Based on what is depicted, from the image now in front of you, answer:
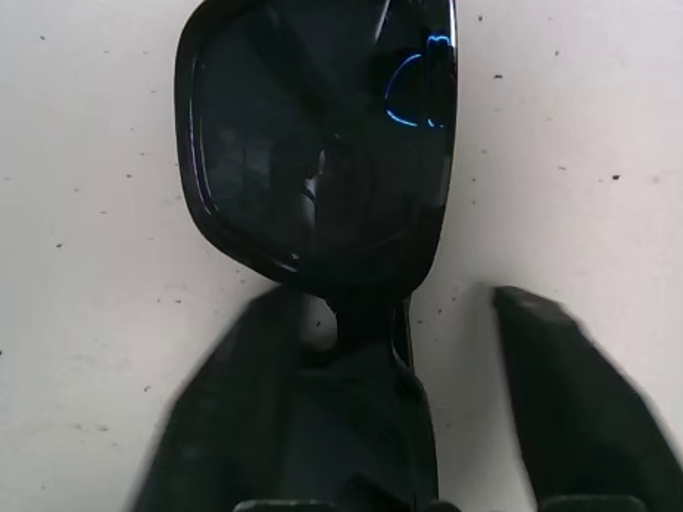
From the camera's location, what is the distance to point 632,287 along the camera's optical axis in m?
0.141

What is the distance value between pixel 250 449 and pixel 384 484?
4.9 cm

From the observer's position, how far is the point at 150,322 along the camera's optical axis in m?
0.123

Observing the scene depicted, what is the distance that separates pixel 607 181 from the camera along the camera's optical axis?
0.129m

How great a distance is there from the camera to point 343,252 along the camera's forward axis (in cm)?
10.4

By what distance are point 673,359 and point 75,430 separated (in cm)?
14.9

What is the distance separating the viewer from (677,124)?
0.417 ft

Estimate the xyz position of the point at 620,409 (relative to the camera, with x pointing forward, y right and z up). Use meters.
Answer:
(0.086, 0.041, -0.023)

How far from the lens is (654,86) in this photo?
123 mm

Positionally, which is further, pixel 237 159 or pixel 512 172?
pixel 512 172

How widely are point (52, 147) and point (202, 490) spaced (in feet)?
0.230

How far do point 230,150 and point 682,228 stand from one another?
0.108m

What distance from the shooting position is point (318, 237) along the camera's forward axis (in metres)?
0.103

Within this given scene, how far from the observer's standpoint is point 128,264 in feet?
0.386

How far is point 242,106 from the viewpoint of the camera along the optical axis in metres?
0.098

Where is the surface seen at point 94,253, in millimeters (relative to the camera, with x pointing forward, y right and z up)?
(116, -49, 0)

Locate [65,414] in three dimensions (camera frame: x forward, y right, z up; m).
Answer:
(0.128, -0.061, -0.035)

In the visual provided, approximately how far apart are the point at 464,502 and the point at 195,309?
92 mm

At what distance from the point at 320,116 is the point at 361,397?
5.6cm

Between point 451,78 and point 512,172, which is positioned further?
point 512,172
